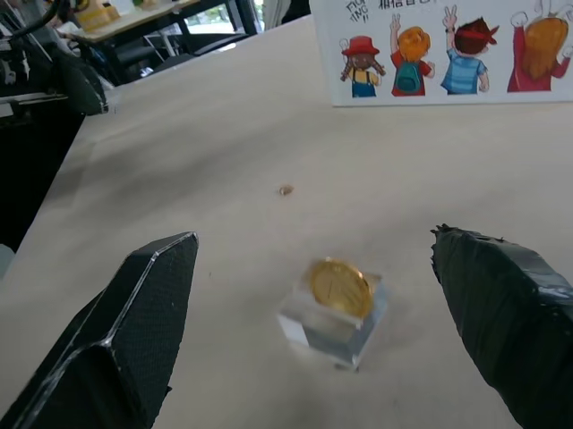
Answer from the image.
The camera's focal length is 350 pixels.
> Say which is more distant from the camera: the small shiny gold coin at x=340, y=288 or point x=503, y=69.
point x=503, y=69
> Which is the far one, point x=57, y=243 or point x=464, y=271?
point x=57, y=243
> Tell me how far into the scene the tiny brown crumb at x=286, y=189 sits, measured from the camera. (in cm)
22.7
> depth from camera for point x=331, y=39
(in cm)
24.3
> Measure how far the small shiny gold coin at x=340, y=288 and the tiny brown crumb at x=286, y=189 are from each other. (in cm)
10.8
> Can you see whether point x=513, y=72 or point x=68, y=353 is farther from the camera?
point x=513, y=72
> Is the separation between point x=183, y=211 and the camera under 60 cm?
yes
